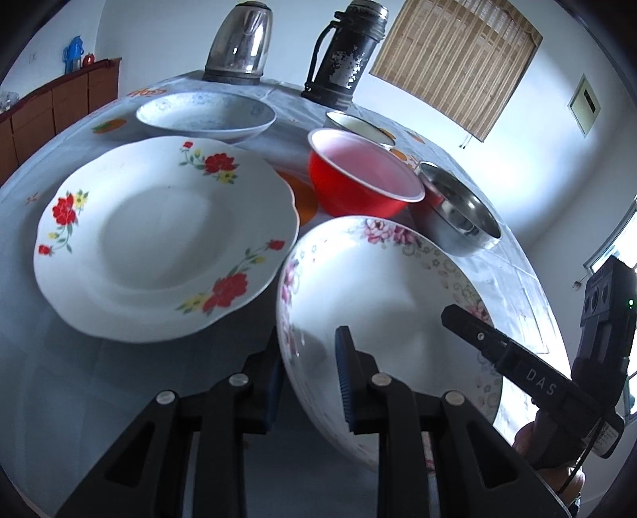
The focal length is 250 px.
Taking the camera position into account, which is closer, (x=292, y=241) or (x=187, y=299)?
(x=187, y=299)

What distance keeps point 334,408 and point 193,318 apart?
8.0cm

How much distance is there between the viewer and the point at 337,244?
0.526 feet

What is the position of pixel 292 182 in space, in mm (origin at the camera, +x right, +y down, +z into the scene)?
(-18, -88, 226)

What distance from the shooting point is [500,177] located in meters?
1.79

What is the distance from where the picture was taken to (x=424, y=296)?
7.18 inches

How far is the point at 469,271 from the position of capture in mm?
250

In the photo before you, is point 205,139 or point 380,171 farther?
point 380,171

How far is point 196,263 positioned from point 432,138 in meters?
2.20

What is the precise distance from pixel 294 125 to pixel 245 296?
1.099 ft

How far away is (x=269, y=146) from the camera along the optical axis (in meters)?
0.26

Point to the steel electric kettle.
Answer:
[240, 42]

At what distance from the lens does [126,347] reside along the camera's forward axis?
9.4cm

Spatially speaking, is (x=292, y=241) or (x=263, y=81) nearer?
(x=292, y=241)

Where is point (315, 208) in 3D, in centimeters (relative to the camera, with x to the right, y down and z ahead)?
(0.4, -5.7, 21.1)

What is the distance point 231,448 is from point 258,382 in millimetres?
31

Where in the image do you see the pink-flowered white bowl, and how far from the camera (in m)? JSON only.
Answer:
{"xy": [382, 303], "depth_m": 0.169}

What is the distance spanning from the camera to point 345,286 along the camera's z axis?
16.1 centimetres

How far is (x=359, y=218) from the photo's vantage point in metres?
0.16
